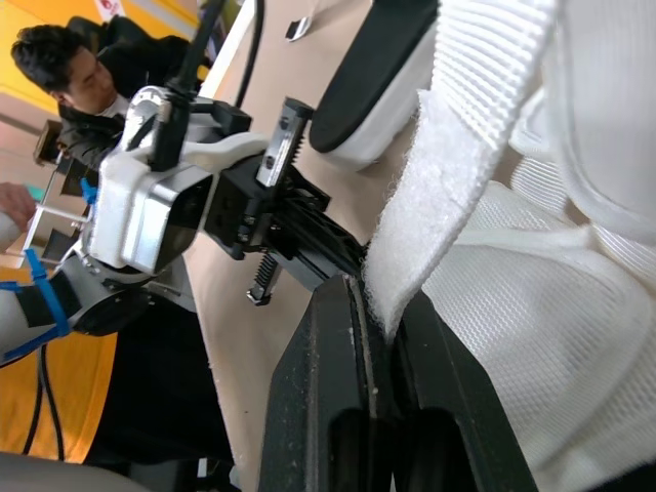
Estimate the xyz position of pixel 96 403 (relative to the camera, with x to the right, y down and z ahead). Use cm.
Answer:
(-37.1, 24.5, 63.8)

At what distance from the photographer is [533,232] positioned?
15.0 centimetres

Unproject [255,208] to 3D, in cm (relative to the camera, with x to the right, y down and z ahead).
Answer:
(-3.4, -1.9, 18.6)

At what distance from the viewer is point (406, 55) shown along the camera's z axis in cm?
22.5

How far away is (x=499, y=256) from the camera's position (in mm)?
159

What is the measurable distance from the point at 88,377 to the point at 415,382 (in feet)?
2.384

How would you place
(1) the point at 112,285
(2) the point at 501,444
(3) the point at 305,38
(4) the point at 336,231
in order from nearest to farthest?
(2) the point at 501,444, (4) the point at 336,231, (1) the point at 112,285, (3) the point at 305,38

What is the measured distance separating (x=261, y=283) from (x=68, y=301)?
195mm

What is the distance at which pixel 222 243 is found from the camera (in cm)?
19.9

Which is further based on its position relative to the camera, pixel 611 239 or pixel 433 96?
pixel 611 239

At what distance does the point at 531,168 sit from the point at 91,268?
316 mm

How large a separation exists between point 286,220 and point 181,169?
2.12 inches

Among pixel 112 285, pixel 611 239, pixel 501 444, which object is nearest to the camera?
pixel 501 444

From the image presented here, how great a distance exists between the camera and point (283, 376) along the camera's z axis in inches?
2.55

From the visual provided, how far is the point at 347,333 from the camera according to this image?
0.217ft

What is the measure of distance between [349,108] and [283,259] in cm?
10.8

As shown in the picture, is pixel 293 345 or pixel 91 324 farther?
pixel 91 324

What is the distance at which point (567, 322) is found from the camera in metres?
0.125

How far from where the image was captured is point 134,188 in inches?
5.98

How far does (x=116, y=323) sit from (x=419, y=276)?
1.176 feet

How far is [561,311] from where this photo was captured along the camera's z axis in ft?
0.420

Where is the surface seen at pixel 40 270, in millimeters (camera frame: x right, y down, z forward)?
(-246, 17, 340)

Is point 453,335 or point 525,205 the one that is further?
point 525,205
